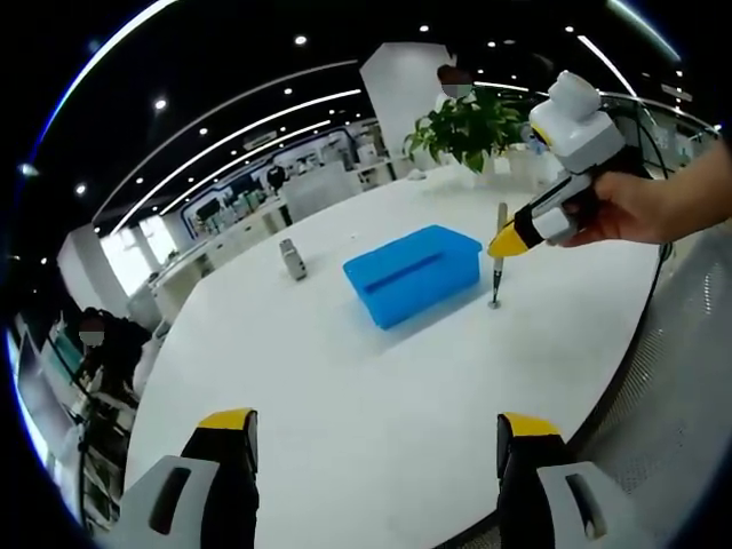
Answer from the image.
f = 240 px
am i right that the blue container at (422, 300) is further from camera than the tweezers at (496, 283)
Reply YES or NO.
YES.

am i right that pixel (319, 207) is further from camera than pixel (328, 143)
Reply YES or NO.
NO.

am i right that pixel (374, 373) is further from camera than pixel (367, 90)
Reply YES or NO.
NO.

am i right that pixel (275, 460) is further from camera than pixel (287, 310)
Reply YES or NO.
NO.

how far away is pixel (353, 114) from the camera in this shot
About 144.4 inches.

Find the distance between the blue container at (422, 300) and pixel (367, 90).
About 134.9 inches.

